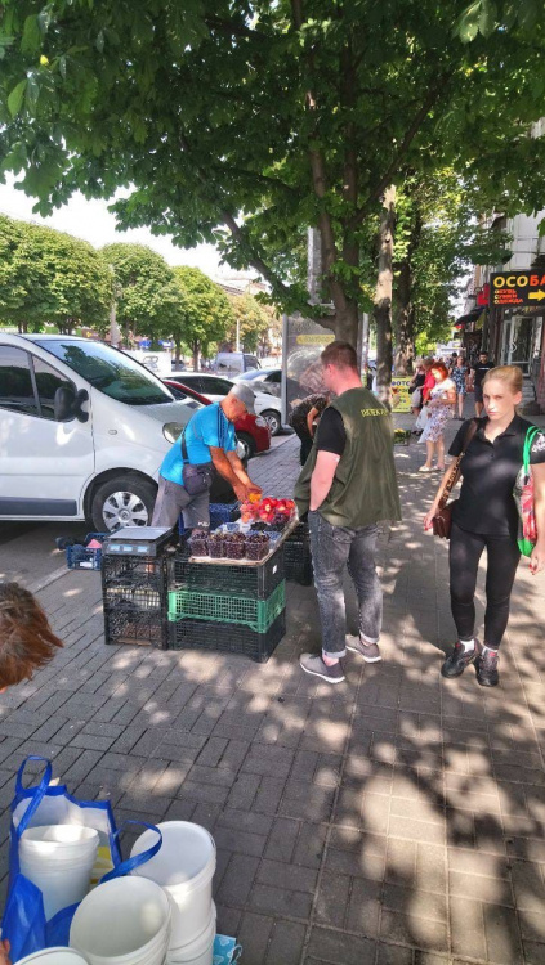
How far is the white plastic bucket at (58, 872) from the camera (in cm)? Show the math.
Opposite edges: (48, 825), (48, 921)
Physical span: about 30.9 cm
Span in the image = 921 - 825 = 96 px
Focal length: about 640 px
Distance from the camera = focal length * physical span / span in the image = 640 * 30.9 / 96 = 206.0 cm
